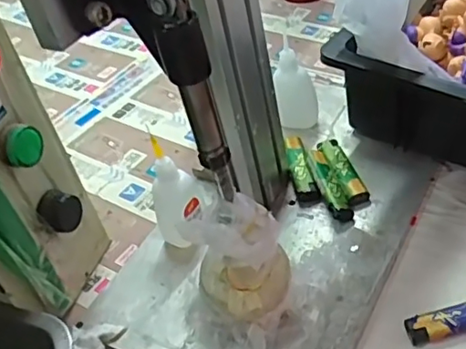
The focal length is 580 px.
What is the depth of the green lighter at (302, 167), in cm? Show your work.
Edge pixels: (289, 136), (310, 204)
Real size ~ 6.5 cm
Apparent size = sqrt((310 - 289)**2 + (204 - 136)**2) = 71 px
Depth = focal length * real size / apparent size = 580 * 6.5 / 71 = 53.1 cm
